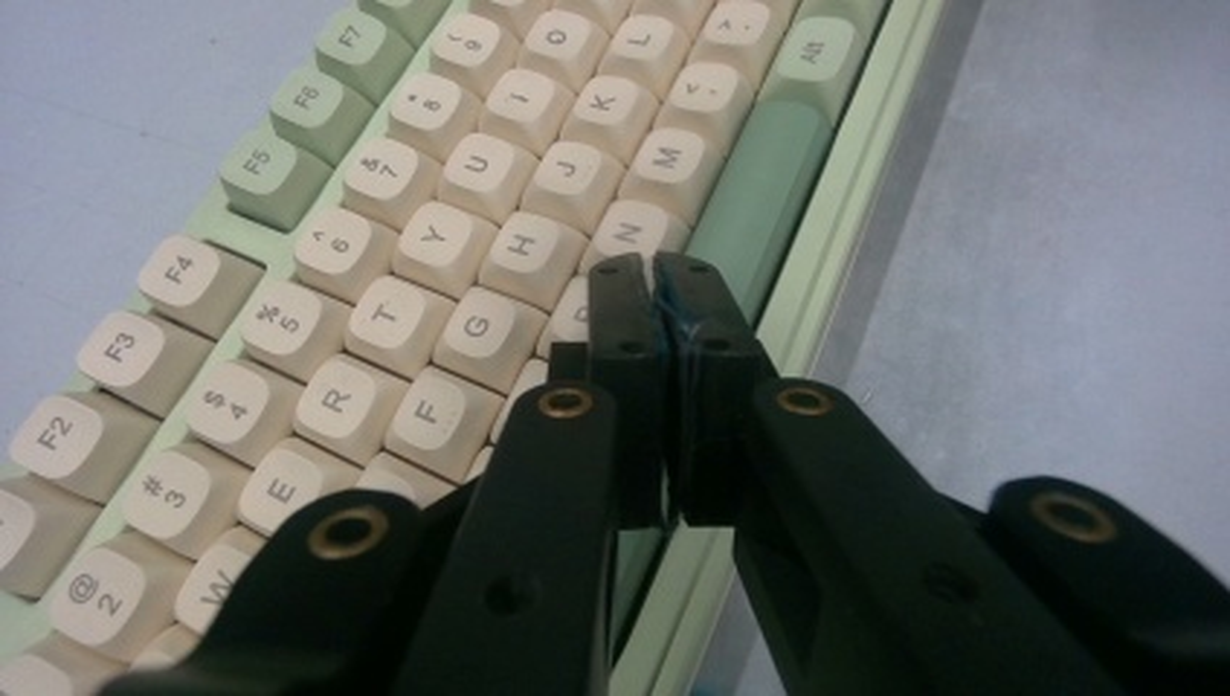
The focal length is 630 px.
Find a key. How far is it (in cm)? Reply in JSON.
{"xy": [137, 355], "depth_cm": 12.4}
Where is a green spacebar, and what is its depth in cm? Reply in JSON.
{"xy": [761, 192], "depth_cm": 12.3}
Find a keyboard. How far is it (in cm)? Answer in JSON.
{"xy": [494, 143], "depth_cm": 13.6}
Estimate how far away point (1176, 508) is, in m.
0.113
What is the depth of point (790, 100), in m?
0.133
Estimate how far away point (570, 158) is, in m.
0.132
